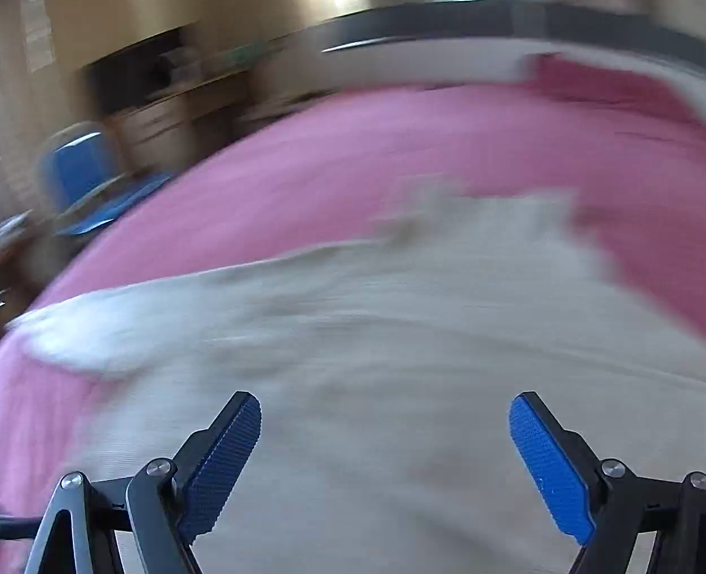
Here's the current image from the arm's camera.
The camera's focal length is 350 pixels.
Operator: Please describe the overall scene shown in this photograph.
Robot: A pale long-sleeved garment lies spread across a pink-covered surface, with the two fingers of a gripper in the foreground. A chair, a wooden desk and a dark screen appear in the blurred background on the left.
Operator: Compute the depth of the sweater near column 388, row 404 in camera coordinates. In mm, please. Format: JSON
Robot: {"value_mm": 192}
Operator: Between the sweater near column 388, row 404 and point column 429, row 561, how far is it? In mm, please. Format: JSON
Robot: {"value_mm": 93}
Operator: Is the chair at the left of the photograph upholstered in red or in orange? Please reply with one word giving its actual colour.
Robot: Blue
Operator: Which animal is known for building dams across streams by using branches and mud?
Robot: The beaver is known for building such dams.
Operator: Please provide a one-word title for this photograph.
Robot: Garment
